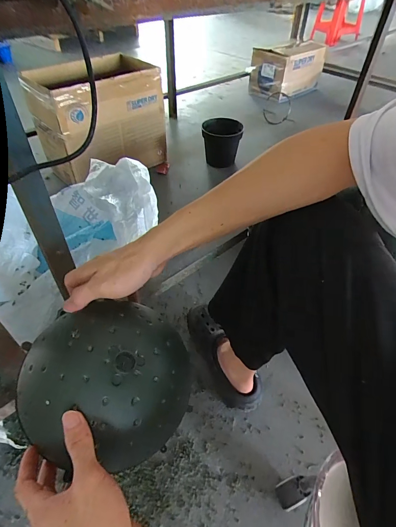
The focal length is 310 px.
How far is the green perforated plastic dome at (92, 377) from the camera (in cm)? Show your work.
Opposite edges: (16, 389), (191, 389)
Actual span: about 19.8 cm
Span in the image = 191 - 16 = 175 px
Distance = focal length * actual span / span in the image = 310 * 19.8 / 175 = 35.1 cm
